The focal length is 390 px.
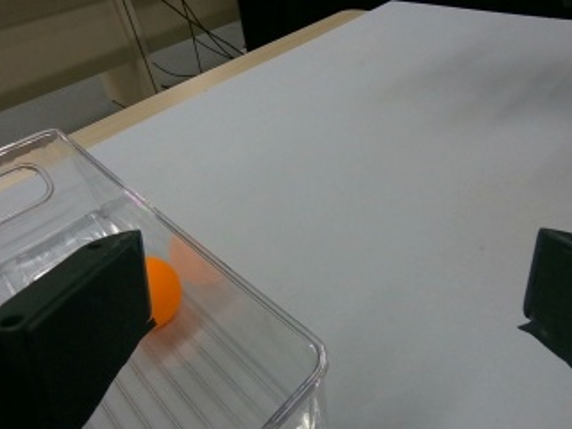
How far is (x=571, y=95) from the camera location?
1.206 ft

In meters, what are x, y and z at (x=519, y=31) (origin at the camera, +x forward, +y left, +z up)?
(0.501, -0.313, 0.246)

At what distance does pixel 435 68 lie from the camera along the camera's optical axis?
446 mm

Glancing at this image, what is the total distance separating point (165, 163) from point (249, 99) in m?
0.136

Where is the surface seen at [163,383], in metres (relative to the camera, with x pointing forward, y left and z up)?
(0.205, 0.064, -0.088)

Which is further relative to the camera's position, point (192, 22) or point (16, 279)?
point (192, 22)

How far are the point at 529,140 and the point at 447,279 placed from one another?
0.589 feet

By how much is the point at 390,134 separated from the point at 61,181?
27.5cm

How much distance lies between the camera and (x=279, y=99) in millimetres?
436

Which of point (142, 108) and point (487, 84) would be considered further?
point (142, 108)

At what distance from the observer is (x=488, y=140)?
33.0 centimetres

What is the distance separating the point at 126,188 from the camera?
0.220m

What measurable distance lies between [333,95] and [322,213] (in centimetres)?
19.2

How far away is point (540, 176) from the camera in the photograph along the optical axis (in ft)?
0.941

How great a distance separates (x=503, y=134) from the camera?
33.4cm

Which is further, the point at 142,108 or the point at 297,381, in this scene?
the point at 142,108

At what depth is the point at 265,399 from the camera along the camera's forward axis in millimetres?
191
